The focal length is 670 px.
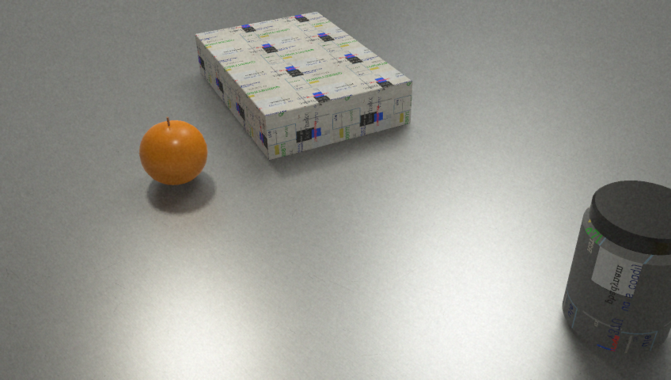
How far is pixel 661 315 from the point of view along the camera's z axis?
20.15 inches

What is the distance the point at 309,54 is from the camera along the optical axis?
2.946ft

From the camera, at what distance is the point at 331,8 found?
121.8 centimetres

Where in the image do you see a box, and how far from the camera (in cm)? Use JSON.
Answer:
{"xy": [302, 83], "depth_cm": 82.4}

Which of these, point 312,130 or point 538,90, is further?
point 538,90

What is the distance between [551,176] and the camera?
29.68 inches

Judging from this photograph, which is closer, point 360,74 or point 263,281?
point 263,281

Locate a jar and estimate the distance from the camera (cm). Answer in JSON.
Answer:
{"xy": [623, 268], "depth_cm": 49.2}

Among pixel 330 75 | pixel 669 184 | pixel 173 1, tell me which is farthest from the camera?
pixel 173 1

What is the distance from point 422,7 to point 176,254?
0.75 m

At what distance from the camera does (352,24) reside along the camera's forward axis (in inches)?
45.32

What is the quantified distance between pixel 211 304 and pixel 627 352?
13.70 inches

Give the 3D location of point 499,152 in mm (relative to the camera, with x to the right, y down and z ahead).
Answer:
(195, -45, 798)

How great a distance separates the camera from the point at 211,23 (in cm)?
116.5

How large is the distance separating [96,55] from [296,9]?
0.36 meters

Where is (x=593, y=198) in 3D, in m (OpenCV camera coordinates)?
(0.199, 0.006, 0.517)

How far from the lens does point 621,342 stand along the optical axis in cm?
52.7

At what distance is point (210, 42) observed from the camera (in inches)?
36.93

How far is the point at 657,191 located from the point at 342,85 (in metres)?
0.40
